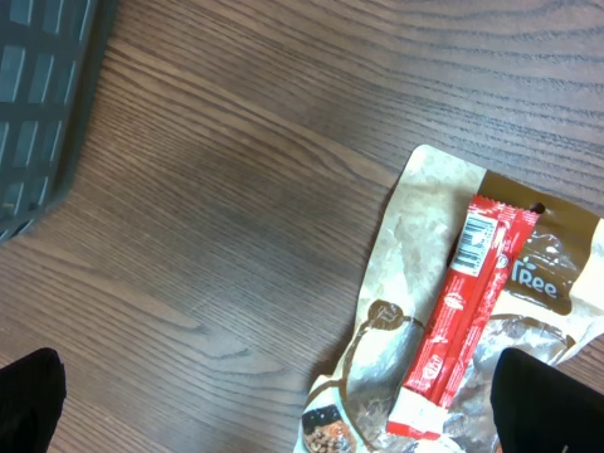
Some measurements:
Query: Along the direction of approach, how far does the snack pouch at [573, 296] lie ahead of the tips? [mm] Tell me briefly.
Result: Roughly 119 millimeters.
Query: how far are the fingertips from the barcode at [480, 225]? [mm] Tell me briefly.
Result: approx 173 millimeters
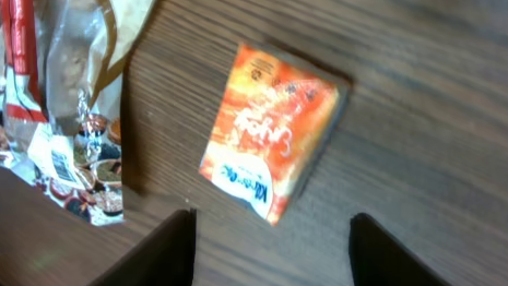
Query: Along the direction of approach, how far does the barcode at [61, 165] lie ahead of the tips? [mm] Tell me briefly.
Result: Roughly 100 millimeters.
